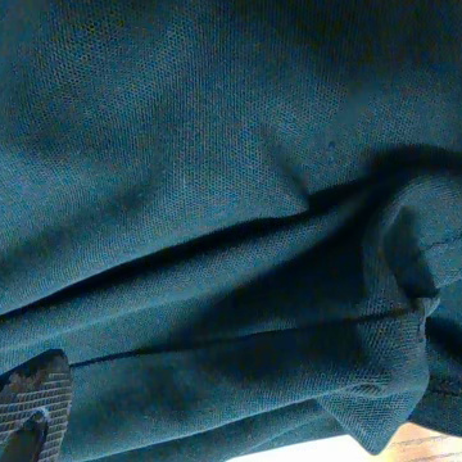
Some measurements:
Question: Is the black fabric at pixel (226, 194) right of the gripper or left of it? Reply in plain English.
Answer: To grasp the black fabric at pixel (226, 194), the jaws have to slide left.

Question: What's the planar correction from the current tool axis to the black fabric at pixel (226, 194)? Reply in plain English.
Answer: To line the gripper up with the black fabric at pixel (226, 194) in its own frame, it should move 0.6 inches to the left and 1.1 inches up.

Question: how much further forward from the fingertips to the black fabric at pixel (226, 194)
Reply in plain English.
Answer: Along the tool axis, the black fabric at pixel (226, 194) sits beyond the tool tip by 1.9 inches.

